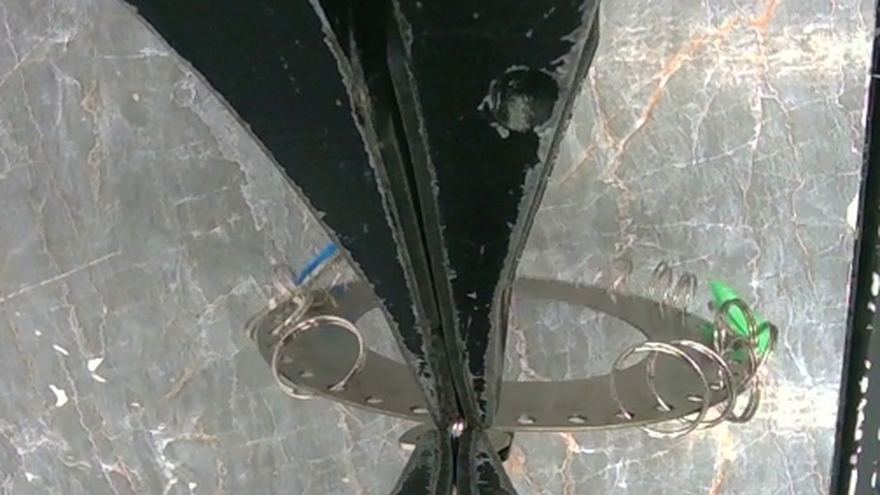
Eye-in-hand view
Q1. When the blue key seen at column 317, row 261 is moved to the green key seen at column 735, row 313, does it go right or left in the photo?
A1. right

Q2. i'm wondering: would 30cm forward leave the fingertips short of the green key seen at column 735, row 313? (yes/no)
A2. no

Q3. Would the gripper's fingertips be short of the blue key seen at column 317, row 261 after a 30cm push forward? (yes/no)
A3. no

